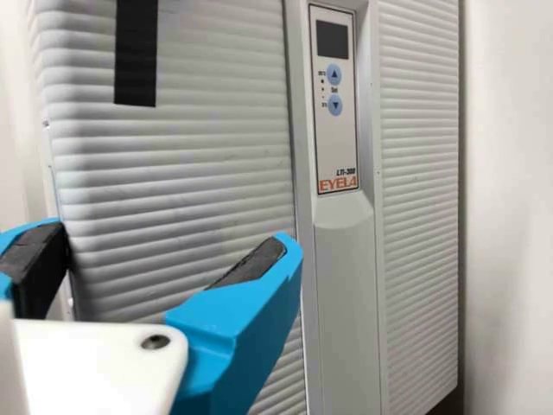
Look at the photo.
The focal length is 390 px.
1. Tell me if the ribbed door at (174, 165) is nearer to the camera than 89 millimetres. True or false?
false
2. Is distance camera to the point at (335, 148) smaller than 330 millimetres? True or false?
true
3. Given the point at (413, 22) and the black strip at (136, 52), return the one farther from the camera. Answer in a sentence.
Depth comparison of the point at (413, 22) and the black strip at (136, 52): the farther is the point at (413, 22).
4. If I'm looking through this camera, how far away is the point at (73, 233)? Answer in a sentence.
The point at (73, 233) lies at roughly 137 millimetres from the camera.
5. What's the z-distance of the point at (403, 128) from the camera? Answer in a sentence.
The point at (403, 128) lies at roughly 217 millimetres from the camera.
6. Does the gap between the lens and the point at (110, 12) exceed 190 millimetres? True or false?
false
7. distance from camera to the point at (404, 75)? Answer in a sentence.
The depth of the point at (404, 75) is 214 millimetres.
